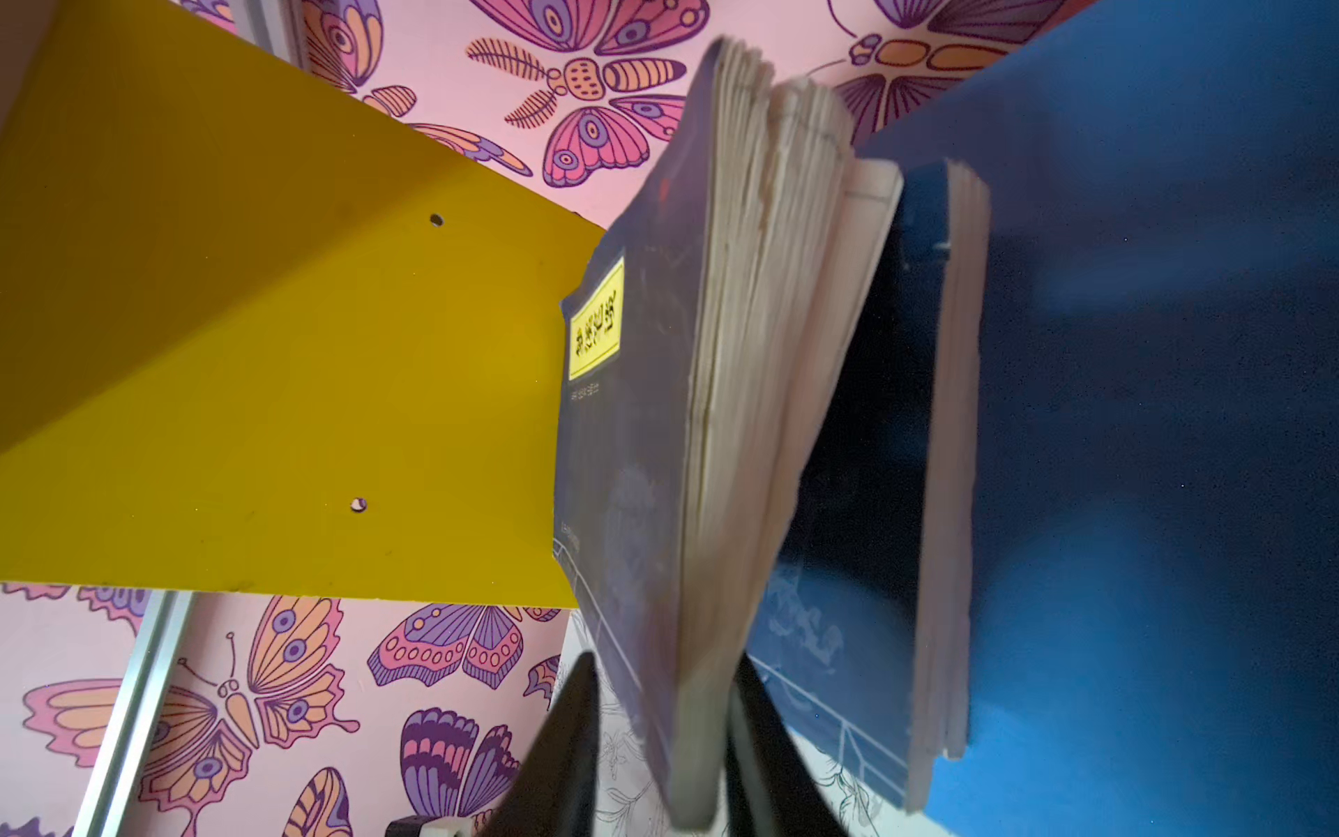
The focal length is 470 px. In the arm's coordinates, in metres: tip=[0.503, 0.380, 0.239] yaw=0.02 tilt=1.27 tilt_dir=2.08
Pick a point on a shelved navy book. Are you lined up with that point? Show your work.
Shelved navy book: pixel (1151, 134)
Going straight down, the gripper lands at: (652, 676)
Error right in the image ≈ 0.101 m
Error up in the image ≈ 0.100 m
Image right, in the arm's axes = (cos(yaw), sin(yaw)) = (cos(0.02), sin(0.02)) = (1.000, 0.020)
Image up, in the arm's axes = (-sin(yaw), cos(yaw)) = (-0.020, 1.000)
Move = error right · image right + error up · image up = 0.101 · (1.000, 0.020) + 0.100 · (-0.020, 1.000) = (0.099, 0.102) m
New position = tip + move = (0.503, 0.380) + (0.099, 0.102) = (0.602, 0.482) m
Distance to move = √(0.099² + 0.102²) = 0.142 m
Lined up (within 0.02 m)? 0.142 ≥ 0.02, so no
